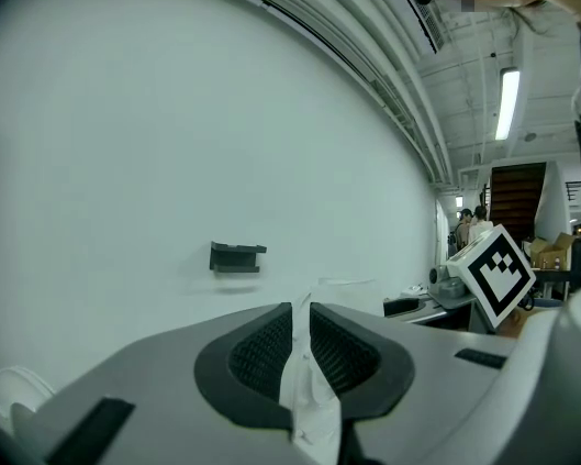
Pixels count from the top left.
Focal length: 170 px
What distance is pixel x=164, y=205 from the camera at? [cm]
45.1 centimeters

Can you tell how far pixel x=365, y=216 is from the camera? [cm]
112.8 centimeters

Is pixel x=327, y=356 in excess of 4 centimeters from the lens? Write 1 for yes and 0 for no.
1

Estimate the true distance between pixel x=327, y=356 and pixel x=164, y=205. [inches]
22.8 inches

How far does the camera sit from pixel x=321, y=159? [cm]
85.2 centimeters

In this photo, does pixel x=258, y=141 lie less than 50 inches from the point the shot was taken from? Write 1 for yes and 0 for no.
1

